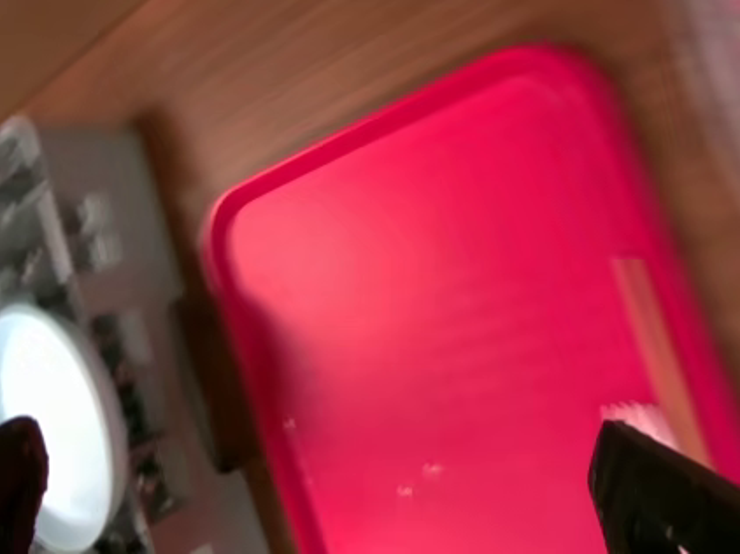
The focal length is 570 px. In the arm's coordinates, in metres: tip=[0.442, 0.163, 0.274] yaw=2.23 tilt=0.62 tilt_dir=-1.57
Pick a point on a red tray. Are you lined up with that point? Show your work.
Red tray: at (411, 255)
Going straight down, the gripper lands at: (550, 270)
Gap right in the picture ≈ -0.088 m
Gap up in the picture ≈ 0.005 m
Picture right, in the arm's axes = (cos(yaw), sin(yaw)) = (cos(2.23), sin(2.23)) = (-0.612, 0.790)
Picture up, in the arm's axes = (-sin(yaw), cos(yaw)) = (-0.790, -0.612)
Move = gap right · picture right + gap up · picture up = -0.088 · (-0.612, 0.790) + 0.005 · (-0.790, -0.612) = (0.050, -0.073) m
New position = tip + move = (0.442, 0.163) + (0.050, -0.073) = (0.492, 0.090) m
Length of the move = √(0.050² + (-0.073)²) = 0.088 m
Lined up (within 0.02 m)? 0.088 ≥ 0.02, so no
